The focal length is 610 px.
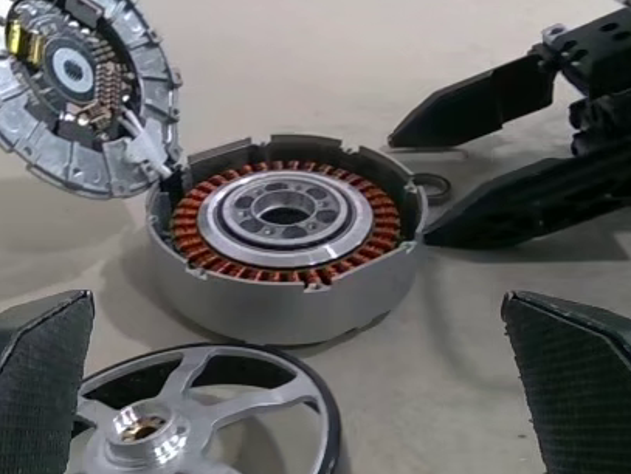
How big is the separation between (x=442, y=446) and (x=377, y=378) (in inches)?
1.10

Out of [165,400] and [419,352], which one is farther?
[419,352]

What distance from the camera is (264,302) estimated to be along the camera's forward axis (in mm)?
175

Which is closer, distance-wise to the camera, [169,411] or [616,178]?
[169,411]

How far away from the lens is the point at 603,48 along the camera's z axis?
0.770ft

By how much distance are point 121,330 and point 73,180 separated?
0.169 feet

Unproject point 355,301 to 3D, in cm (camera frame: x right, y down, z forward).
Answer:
(1.1, 1.9, 18.3)

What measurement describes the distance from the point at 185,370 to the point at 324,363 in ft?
0.16

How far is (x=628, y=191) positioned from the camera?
235 millimetres

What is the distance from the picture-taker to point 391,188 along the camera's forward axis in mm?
227

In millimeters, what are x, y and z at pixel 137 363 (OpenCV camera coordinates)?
(-49, 35, 163)

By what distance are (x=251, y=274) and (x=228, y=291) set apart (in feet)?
0.04

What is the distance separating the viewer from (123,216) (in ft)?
0.82

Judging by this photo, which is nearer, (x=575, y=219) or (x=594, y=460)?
(x=594, y=460)

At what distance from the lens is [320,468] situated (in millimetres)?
117

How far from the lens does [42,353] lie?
0.253 ft

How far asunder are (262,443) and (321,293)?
0.04 meters

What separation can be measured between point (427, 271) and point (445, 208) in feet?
0.15

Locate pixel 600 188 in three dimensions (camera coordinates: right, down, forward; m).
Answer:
(0.100, -0.017, 0.229)

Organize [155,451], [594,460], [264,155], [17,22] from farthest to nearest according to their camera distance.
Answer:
[264,155]
[17,22]
[155,451]
[594,460]

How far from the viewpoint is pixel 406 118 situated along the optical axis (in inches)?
11.68

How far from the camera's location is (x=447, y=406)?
17.4cm

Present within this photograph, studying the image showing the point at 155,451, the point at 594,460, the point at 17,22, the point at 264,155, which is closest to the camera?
the point at 594,460
